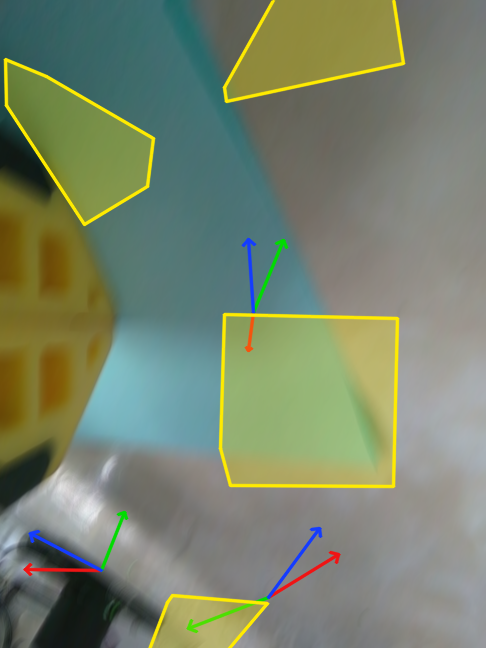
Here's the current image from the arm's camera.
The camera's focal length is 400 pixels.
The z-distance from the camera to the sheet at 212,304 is 7.8 centimetres.
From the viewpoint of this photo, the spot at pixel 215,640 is 39.7 centimetres away.
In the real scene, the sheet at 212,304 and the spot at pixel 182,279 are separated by 0.7 centimetres, point to point.
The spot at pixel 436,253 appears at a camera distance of 5.4 centimetres.
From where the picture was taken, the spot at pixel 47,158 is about 6.9 centimetres away.
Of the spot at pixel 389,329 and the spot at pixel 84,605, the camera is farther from the spot at pixel 84,605.
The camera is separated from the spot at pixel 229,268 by 7.0 centimetres.
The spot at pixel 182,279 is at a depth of 7.6 centimetres.
